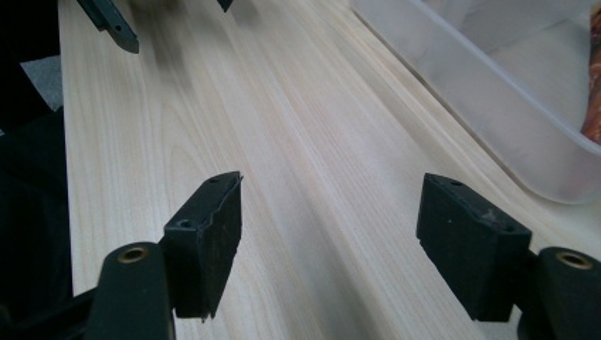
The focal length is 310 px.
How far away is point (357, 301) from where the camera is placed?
0.454ft

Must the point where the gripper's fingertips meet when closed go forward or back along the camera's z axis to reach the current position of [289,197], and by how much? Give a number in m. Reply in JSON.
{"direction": "forward", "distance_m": 0.056}

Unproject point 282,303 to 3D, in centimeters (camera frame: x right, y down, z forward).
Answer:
(-0.8, 6.1, 14.1)

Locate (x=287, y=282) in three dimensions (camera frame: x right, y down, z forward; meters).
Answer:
(-0.006, 0.053, 0.145)

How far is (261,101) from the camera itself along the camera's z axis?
207 millimetres

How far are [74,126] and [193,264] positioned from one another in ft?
0.673

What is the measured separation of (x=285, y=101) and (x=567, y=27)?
0.202 m

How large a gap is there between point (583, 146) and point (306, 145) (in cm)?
12.4

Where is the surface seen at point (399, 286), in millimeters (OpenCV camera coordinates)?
(45, 53, 140)

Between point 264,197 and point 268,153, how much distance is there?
2.9 cm

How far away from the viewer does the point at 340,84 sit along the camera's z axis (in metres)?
0.208

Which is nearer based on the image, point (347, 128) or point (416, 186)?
point (416, 186)

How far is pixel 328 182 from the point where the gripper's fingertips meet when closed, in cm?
5.9

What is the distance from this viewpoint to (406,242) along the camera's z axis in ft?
0.490

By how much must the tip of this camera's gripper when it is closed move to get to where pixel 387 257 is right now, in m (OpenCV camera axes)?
(0.033, 0.035, 0.034)

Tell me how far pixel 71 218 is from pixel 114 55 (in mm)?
144

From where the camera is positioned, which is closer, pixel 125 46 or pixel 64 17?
pixel 125 46

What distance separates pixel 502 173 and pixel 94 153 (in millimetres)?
244

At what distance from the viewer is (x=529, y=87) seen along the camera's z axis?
191 mm

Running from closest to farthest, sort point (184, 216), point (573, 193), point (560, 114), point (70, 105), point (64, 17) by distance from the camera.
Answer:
point (184, 216)
point (573, 193)
point (560, 114)
point (70, 105)
point (64, 17)

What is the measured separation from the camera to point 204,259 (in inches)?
2.65

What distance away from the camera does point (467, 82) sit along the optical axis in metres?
0.156

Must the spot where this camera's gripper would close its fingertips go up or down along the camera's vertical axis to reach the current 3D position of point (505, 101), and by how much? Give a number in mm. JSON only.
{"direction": "up", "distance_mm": 38}

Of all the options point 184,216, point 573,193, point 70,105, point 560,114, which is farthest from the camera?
point 70,105

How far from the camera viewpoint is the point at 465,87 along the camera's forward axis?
0.159m

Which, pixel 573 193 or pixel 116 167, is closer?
pixel 573 193

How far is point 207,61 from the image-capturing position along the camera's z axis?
23.4cm
